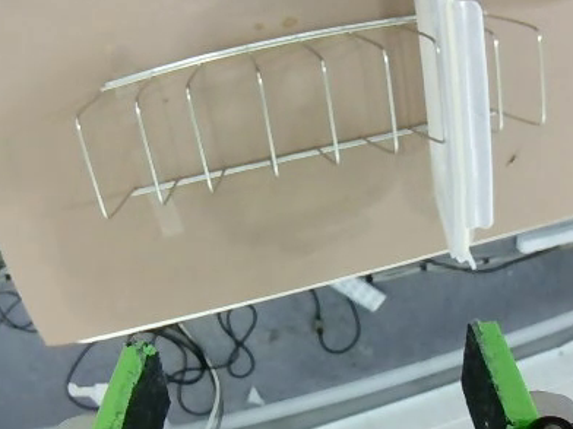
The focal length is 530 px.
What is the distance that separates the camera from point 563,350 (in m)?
1.75

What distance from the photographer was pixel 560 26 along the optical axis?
0.40m

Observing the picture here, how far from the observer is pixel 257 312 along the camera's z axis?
1642mm

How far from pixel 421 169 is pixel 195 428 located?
1.60 metres

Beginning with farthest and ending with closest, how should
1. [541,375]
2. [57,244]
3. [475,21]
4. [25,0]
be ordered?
[541,375] → [57,244] → [25,0] → [475,21]

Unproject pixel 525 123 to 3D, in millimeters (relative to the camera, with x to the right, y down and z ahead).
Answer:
(209, -82, 429)

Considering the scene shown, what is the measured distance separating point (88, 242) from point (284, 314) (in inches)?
49.29

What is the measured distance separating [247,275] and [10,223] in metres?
0.22

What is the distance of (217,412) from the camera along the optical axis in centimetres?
172.0

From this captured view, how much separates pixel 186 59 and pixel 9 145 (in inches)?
6.62

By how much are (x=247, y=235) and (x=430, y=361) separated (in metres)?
1.47

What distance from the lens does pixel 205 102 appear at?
408mm

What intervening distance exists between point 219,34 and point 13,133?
0.19m

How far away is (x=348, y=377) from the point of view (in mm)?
1723

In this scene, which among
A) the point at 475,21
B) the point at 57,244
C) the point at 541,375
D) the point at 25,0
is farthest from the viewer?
the point at 541,375

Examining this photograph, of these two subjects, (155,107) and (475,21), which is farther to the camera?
(155,107)

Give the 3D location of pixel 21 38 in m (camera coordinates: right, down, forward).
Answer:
(-0.217, -0.142, 0.379)

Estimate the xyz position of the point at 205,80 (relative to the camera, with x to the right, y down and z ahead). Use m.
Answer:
(-0.064, -0.104, 0.403)

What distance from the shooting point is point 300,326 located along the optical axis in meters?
1.66

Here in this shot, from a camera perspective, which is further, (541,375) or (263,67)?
(541,375)

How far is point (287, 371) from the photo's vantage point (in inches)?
67.07

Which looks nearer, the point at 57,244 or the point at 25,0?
the point at 25,0

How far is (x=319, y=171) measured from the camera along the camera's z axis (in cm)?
43.2
